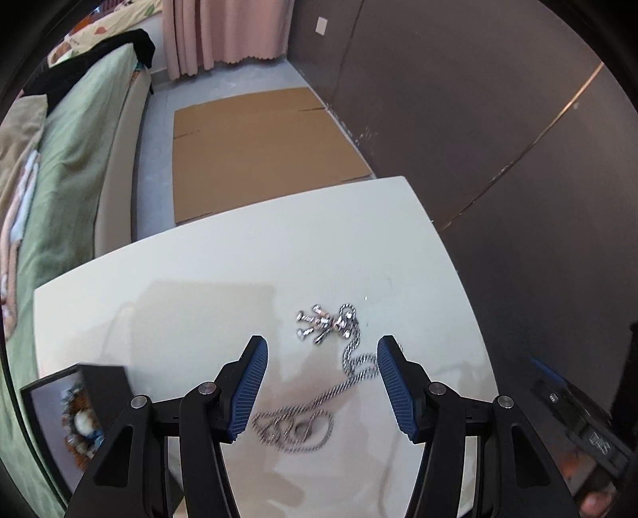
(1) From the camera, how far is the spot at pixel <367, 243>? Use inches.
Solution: 8.0 inches.
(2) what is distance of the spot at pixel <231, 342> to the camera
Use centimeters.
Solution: 16.1 centimeters.
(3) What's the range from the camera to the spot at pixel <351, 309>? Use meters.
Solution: 0.182 meters.
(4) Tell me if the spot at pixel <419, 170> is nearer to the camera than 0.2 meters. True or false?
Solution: False.
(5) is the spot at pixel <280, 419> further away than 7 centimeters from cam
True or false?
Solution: True.
